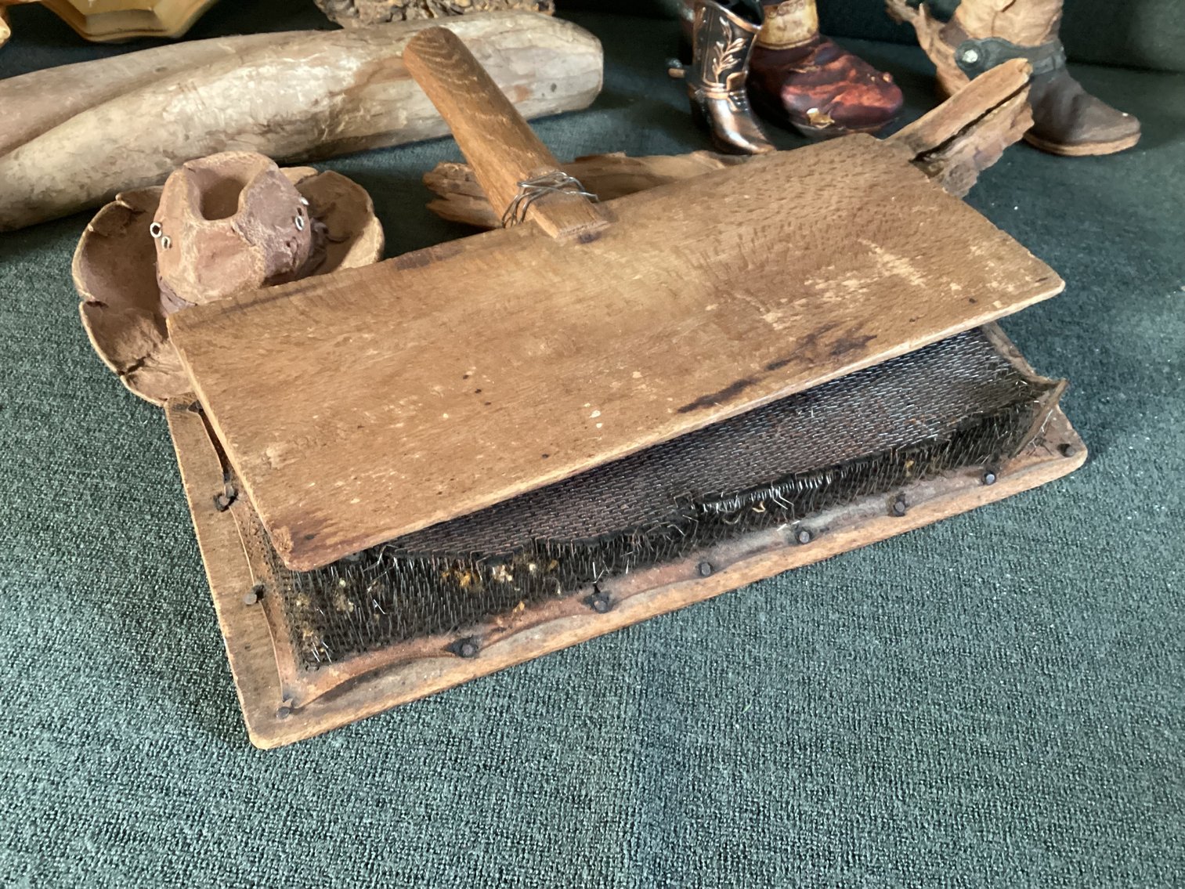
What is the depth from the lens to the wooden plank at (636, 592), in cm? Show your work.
Opposite edges: (174, 446), (1087, 459)
Actual size parallel to the image plane ≈ 32.4 cm
Size in pixels = sqrt((1087 - 174)^2 + (459 - 446)^2) = 913 px
Focal length ≈ 1060 px
Distance from the camera = focal length * actual size / size in pixels = 1060 * 32.4 / 913 = 37.6 cm
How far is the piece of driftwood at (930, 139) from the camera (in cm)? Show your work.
Opposite edges: (444, 219), (1031, 112)
Actual size parallel to the image plane ≈ 22.6 cm
Size in pixels = sqrt((1031 - 444)^2 + (219 - 112)^2) = 597 px
Distance from the camera = focal length * actual size / size in pixels = 1060 * 22.6 / 597 = 40.1 cm
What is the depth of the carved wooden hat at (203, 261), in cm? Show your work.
Opposite edges: (97, 352), (348, 177)
Actual size parallel to the image plane ≈ 11.7 cm
Size in pixels = sqrt((348 - 97)^2 + (352 - 177)^2) = 306 px
Distance from the camera = focal length * actual size / size in pixels = 1060 * 11.7 / 306 = 40.5 cm
